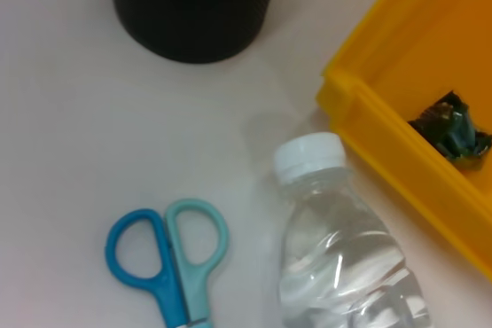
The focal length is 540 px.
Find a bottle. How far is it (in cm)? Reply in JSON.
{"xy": [191, 11], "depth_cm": 23.3}
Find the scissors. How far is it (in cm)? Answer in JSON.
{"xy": [178, 288], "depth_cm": 23.4}
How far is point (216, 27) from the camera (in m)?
0.246
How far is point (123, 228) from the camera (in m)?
0.239
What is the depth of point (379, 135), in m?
0.239
